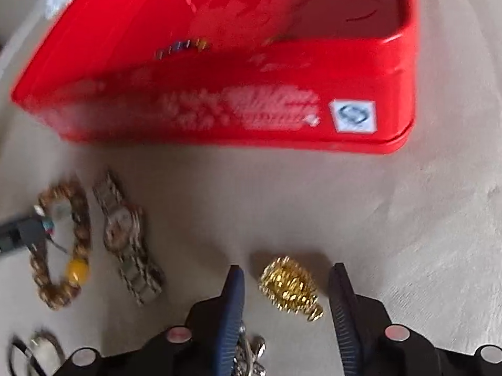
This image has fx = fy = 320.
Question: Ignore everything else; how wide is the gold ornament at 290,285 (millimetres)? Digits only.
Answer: 20

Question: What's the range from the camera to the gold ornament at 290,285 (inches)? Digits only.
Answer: 4.8

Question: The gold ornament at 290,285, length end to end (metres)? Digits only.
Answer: 0.031

